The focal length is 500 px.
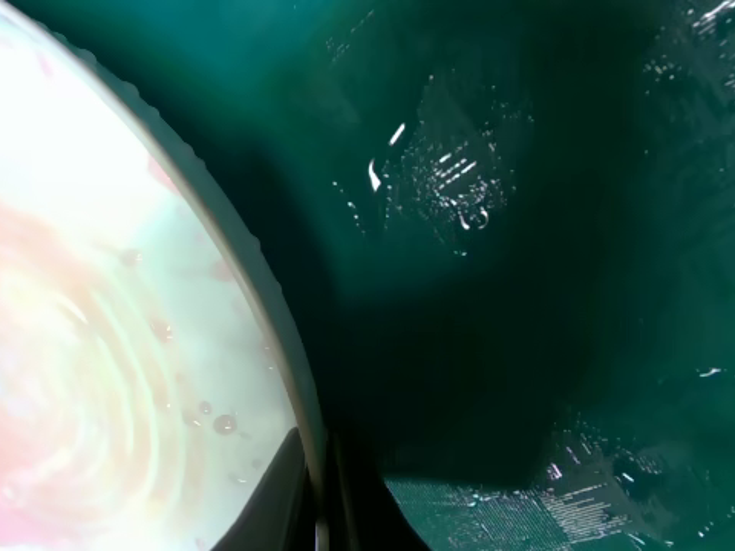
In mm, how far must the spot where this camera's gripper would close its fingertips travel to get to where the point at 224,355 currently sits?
27

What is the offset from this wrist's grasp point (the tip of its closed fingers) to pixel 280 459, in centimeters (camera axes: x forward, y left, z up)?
(-1.8, 0.5, 0.6)

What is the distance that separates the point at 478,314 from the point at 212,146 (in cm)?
5.3

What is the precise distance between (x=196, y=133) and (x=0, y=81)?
4.6 cm

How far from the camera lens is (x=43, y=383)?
115 mm

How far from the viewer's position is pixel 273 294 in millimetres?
89

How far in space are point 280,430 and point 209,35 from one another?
7.4cm

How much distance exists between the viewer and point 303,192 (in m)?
0.082

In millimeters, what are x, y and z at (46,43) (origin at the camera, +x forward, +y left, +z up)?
(85, 59, 43)

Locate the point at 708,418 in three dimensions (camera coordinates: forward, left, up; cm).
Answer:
(7.6, -4.9, -2.1)

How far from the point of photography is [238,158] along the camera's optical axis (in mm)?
83

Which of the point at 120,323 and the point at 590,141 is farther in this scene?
the point at 120,323

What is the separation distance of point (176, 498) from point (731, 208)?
0.393 ft

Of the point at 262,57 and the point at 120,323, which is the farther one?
the point at 120,323

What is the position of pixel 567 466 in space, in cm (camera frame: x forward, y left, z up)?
(8.5, -3.3, -3.1)

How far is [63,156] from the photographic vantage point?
9.2cm

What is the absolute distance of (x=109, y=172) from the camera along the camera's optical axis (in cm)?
9.1

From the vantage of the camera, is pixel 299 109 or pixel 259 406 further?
pixel 259 406

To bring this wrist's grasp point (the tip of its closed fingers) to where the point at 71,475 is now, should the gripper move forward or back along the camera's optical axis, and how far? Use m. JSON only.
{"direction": "forward", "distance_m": 0.028}

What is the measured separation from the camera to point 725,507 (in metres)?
0.080

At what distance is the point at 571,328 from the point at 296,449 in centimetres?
4.7

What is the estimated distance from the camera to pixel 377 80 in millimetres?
73

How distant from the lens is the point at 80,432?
4.57 inches

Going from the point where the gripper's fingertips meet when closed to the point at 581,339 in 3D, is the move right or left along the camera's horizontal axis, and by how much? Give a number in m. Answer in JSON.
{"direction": "right", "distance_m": 0.041}

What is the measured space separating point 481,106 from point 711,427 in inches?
2.25
